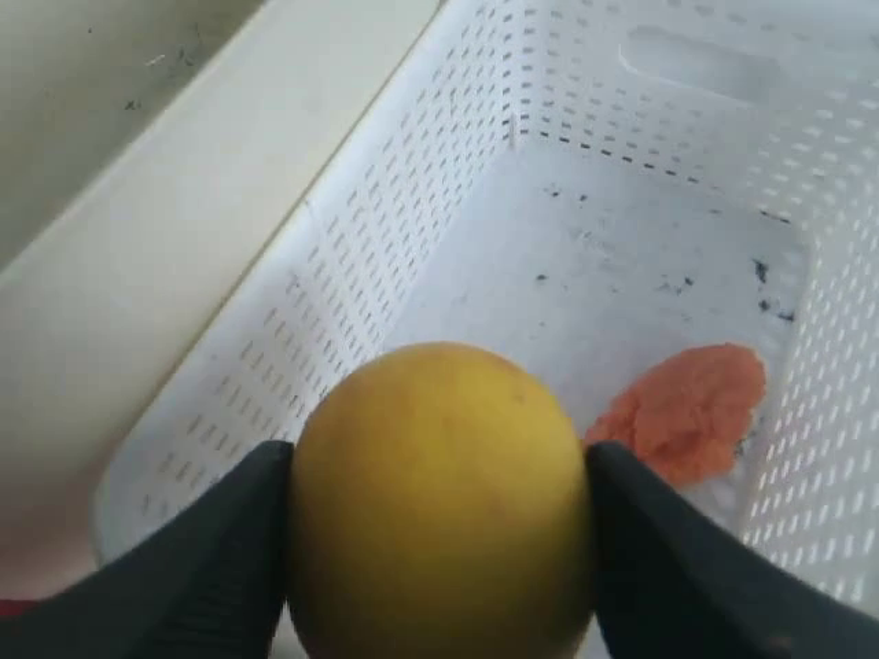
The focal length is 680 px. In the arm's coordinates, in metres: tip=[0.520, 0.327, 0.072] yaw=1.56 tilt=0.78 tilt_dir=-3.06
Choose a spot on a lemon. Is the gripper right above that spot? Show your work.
Lemon: at (440, 455)
Where the gripper would land: (433, 482)
Error right in the image: about 0.004 m
Error up in the image: about -0.001 m
Image right, in the arm's axes = (cos(yaw), sin(yaw)) = (cos(1.56), sin(1.56)) = (0.011, 1.000)
Image up, in the arm's axes = (-sin(yaw), cos(yaw)) = (-1.000, 0.011)
Move = error right * image right + error up * image up = 0.004 * (0.011, 1.000) + (-0.001) * (-1.000, 0.011) = (0.001, 0.004) m
Goal = tip + move = (0.520, 0.327) + (0.001, 0.004) = (0.521, 0.331) m
Length of the move = sqrt(0.001^2 + 0.004^2) = 0.004 m
Lined up (within 0.02 m)? 0.004 < 0.02, so yes
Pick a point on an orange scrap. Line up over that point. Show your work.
Orange scrap: at (680, 413)
Where the gripper would land: (433, 482)
Error right in the image: about 0.065 m
Error up in the image: about 0.031 m
Image right, in the arm's axes = (cos(yaw), sin(yaw)) = (cos(1.56), sin(1.56)) = (0.011, 1.000)
Image up, in the arm's axes = (-sin(yaw), cos(yaw)) = (-1.000, 0.011)
Move = error right * image right + error up * image up = 0.065 * (0.011, 1.000) + 0.031 * (-1.000, 0.011) = (-0.030, 0.065) m
Goal = tip + move = (0.520, 0.327) + (-0.030, 0.065) = (0.490, 0.392) m
Length of the move = sqrt((-0.030)^2 + 0.065^2) = 0.072 m
Lined up to begin with (within 0.02 m)? 0.072 >= 0.02, so no
